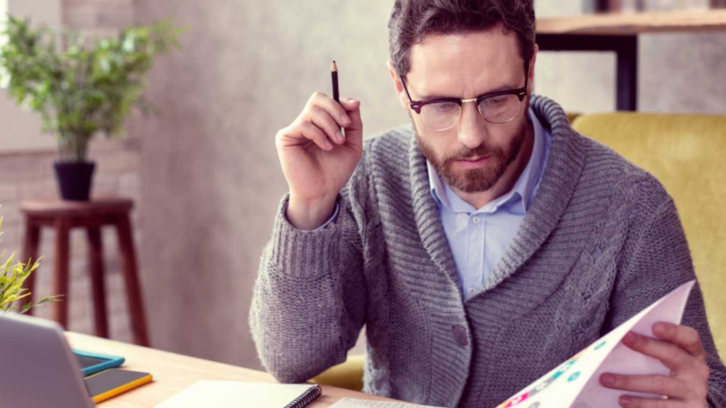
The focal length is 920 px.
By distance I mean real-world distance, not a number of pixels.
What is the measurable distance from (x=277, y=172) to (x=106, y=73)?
2.01 ft

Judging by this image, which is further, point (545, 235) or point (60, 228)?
point (60, 228)

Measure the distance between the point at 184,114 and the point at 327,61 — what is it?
712 millimetres

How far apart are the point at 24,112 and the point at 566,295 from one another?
214cm

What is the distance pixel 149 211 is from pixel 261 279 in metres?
2.12

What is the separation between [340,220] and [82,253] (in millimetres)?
2075

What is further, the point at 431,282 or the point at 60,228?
the point at 60,228

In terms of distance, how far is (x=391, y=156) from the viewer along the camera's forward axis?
1515 millimetres

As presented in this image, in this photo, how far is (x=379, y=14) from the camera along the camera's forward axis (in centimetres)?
257

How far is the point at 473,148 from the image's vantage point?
1.28 m

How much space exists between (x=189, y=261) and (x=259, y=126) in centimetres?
62

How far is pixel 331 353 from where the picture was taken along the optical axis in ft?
4.44

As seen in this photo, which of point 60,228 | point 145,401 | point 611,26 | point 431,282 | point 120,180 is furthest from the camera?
point 120,180

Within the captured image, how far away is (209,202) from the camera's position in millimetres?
3180

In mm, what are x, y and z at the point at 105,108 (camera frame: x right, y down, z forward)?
(-767, -283, 2720)

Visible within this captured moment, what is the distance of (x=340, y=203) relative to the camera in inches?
52.1

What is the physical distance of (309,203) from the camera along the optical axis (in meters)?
1.30

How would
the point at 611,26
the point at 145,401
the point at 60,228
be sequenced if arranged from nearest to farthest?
the point at 145,401 → the point at 611,26 → the point at 60,228

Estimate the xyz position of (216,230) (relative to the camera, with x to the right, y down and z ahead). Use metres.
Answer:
(-0.51, 0.09, 3.17)

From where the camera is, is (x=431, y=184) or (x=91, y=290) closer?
(x=431, y=184)

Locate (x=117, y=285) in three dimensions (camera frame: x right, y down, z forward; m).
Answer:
(-0.88, 0.29, 3.27)

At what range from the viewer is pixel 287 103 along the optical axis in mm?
2867

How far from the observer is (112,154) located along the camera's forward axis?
323 cm
